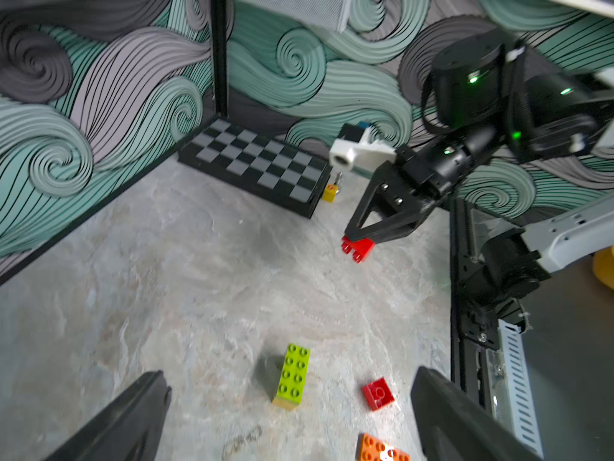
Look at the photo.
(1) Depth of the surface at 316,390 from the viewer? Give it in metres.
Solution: Roughly 0.384 m from the viewpoint.
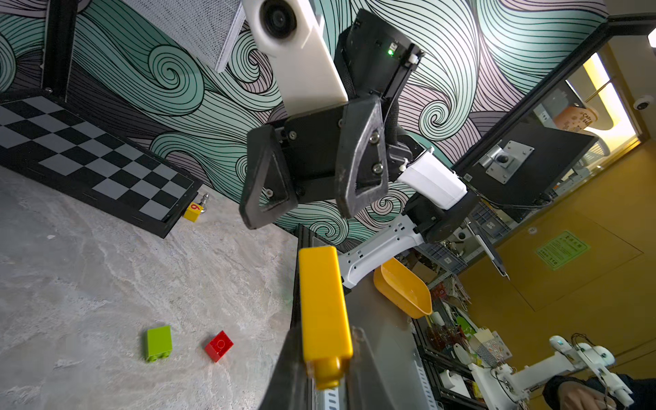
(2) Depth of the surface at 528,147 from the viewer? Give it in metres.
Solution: Roughly 0.646 m from the viewpoint.
